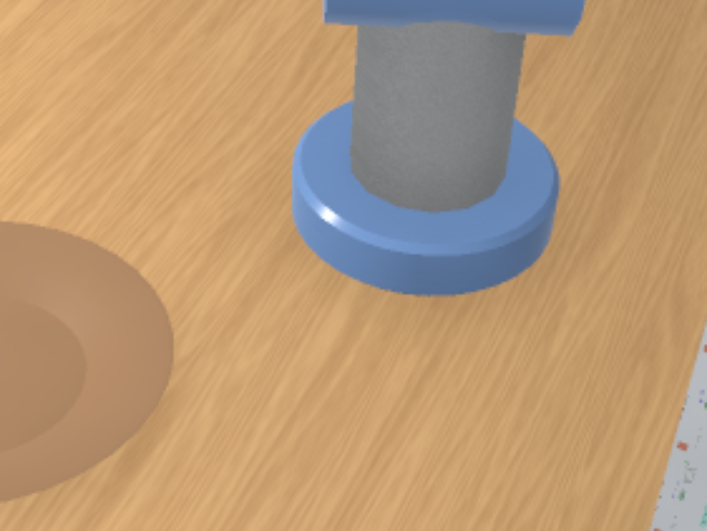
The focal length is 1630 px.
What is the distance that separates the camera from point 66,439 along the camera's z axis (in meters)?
0.746

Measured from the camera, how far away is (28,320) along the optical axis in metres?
0.813

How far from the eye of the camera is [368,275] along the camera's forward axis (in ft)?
2.769

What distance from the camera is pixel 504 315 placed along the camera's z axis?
841 mm

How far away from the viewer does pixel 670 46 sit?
1046 millimetres

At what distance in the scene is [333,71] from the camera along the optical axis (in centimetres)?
100.1

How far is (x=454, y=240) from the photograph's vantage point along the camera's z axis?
2.723 ft

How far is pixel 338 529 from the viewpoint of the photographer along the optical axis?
0.726 m
